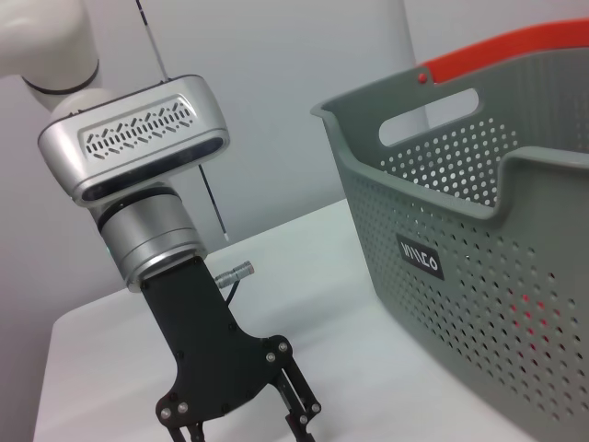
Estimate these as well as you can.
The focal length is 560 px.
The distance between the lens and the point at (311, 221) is 79.8 cm.
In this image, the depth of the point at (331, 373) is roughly 46.6 cm.
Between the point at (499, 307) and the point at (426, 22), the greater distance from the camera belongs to the point at (426, 22).
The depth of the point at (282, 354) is 35.8 cm.
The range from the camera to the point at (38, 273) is 77.4 cm.
